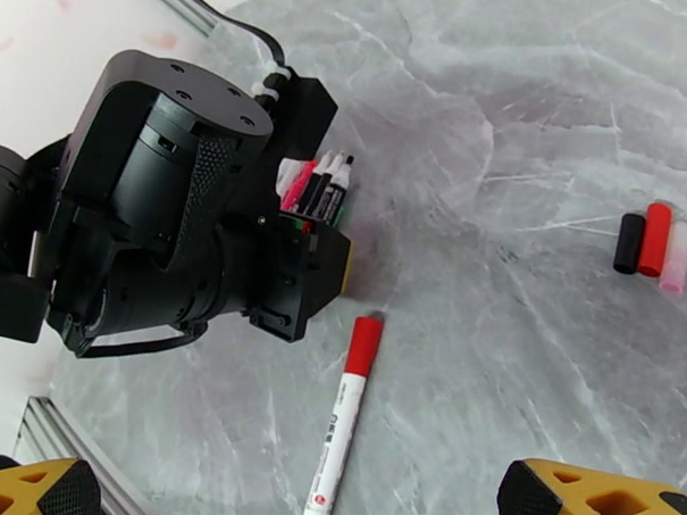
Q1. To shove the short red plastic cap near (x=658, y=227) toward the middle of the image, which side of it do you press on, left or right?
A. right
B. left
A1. A

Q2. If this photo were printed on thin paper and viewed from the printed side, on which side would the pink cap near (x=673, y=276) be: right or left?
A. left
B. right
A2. B

